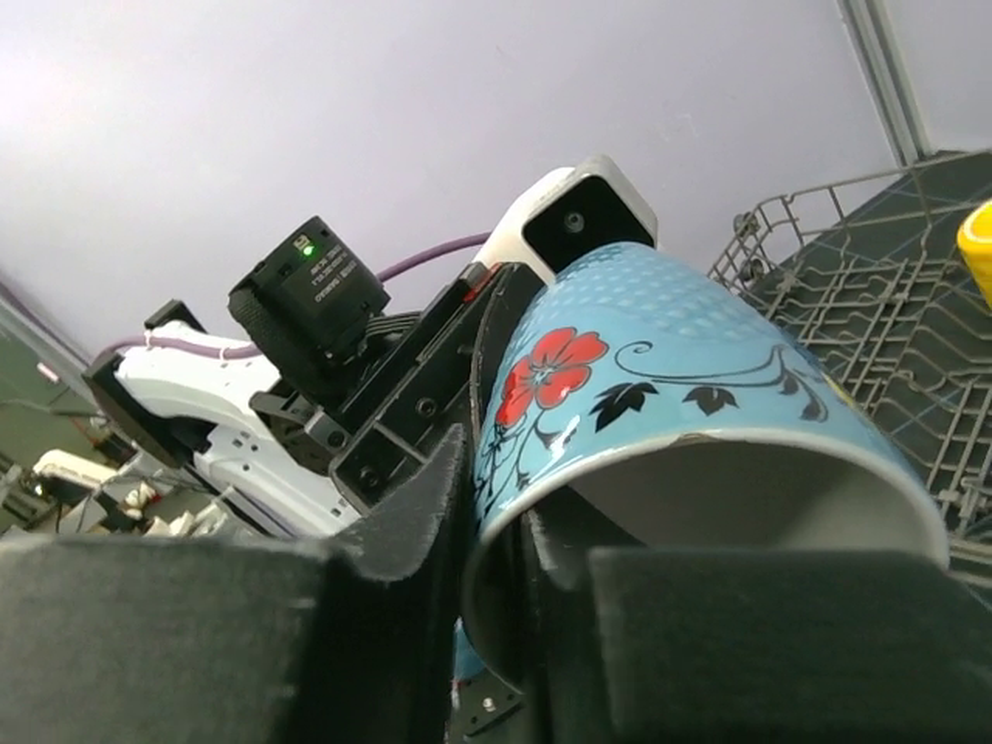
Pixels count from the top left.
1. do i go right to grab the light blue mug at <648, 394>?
Yep.
